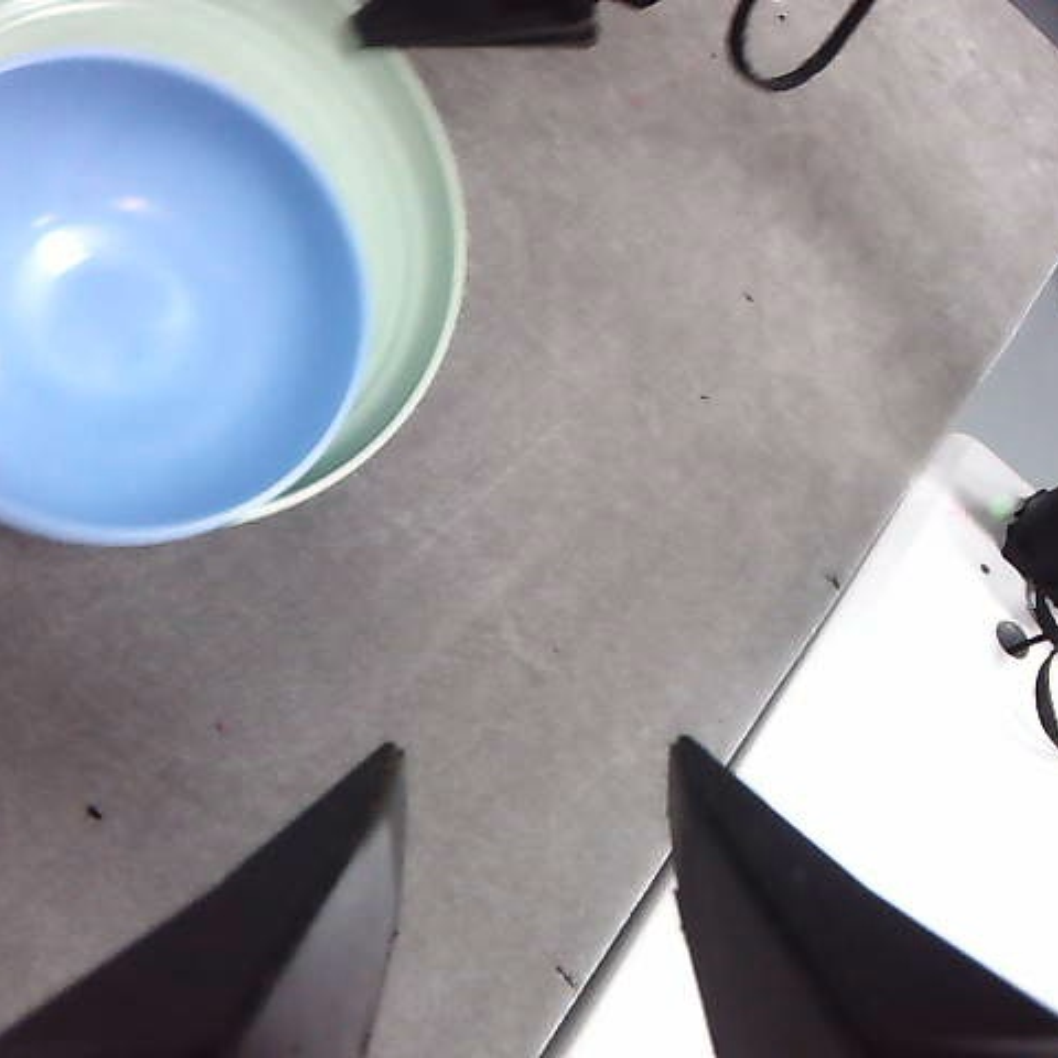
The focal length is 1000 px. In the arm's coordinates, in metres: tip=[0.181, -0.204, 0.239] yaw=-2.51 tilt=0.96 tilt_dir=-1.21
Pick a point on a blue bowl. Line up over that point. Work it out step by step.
Blue bowl: at (100, 303)
Spot straight below the gripper: (286, 999)
Offset right in the image ≈ -0.093 m
Offset up in the image ≈ 0.200 m
Image right, in the arm's axes = (cos(yaw), sin(yaw)) = (cos(-2.51), sin(-2.51)) = (-0.807, -0.590)
Image up, in the arm's axes = (-sin(yaw), cos(yaw)) = (0.590, -0.807)
Move = offset right × image right + offset up × image up = -0.093 × (-0.807, -0.590) + 0.200 × (0.590, -0.807) = (0.193, -0.107) m
New position = tip + move = (0.181, -0.204) + (0.193, -0.107) = (0.374, -0.311) m
Length of the move = √(0.193² + (-0.107)²) = 0.221 m
Lined up before the move (within 0.02 m)? 0.221 ≥ 0.02, so no
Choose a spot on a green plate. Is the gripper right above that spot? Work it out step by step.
Green plate: at (355, 104)
Spot straight below the gripper: (286, 999)
Offset right in the image ≈ -0.021 m, after correcting for the viewing angle (in raw pixels, the point is right of the landing spot)
Offset up in the image ≈ 0.331 m
Image right, in the arm's axes = (cos(yaw), sin(yaw)) = (cos(-2.51), sin(-2.51)) = (-0.807, -0.590)
Image up, in the arm's axes = (-sin(yaw), cos(yaw)) = (0.590, -0.807)
Move = offset right × image right + offset up × image up = -0.021 × (-0.807, -0.590) + 0.331 × (0.590, -0.807) = (0.212, -0.255) m
New position = tip + move = (0.181, -0.204) + (0.212, -0.255) = (0.393, -0.459) m
Length of the move = √(0.212² + (-0.255)²) = 0.332 m
Lined up (within 0.02 m)? 0.332 ≥ 0.02, so no
